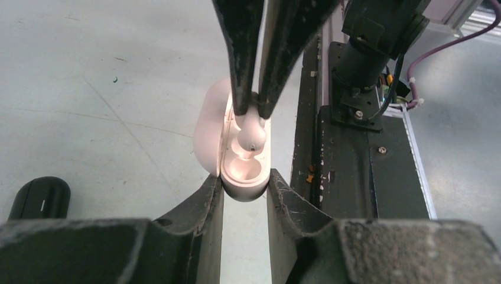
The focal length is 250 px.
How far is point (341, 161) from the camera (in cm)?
30.3
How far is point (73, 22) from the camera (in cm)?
41.2
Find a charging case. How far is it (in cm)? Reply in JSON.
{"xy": [220, 153], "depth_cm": 12.0}
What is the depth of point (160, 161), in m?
0.277
